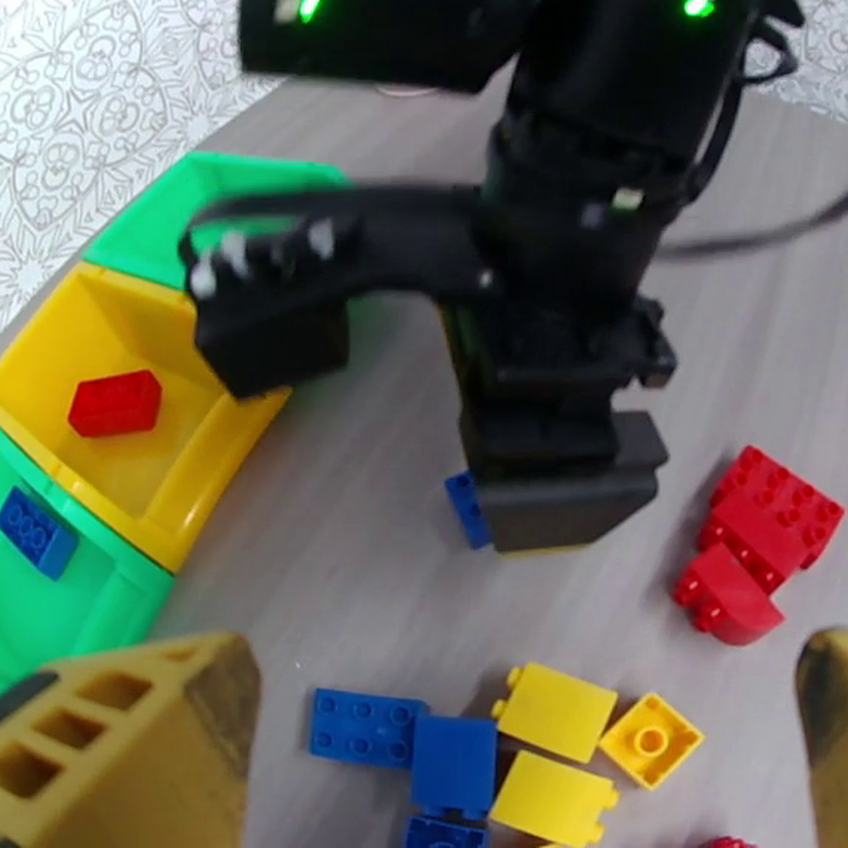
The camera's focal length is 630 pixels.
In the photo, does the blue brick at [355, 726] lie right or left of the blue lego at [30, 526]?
right
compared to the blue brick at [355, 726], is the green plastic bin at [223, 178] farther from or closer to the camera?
farther
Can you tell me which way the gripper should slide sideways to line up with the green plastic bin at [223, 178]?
left
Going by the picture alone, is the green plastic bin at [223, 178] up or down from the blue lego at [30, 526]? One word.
up
